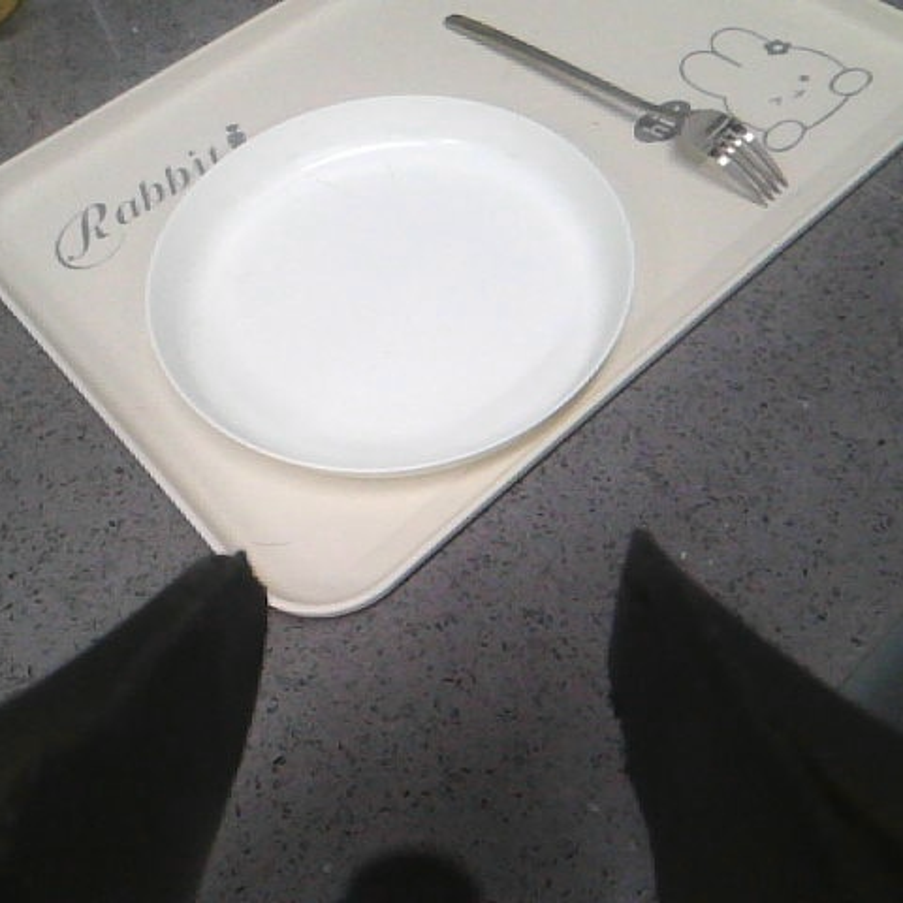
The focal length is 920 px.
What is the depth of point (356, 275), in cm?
36.8
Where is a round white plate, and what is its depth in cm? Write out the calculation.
Position in the image: (392, 281)
Endpoints: (147, 298), (632, 273)
Size in pixels = √((632 - 147)² + (298 - 273)²) = 486 px
Actual size ≈ 18.2 cm
Depth = focal length · actual size / size in pixels = 920 · 18.2 / 486 = 34.5 cm
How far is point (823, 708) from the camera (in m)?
0.082
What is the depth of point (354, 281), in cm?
36.7
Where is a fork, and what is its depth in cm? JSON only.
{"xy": [713, 136], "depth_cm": 38.0}
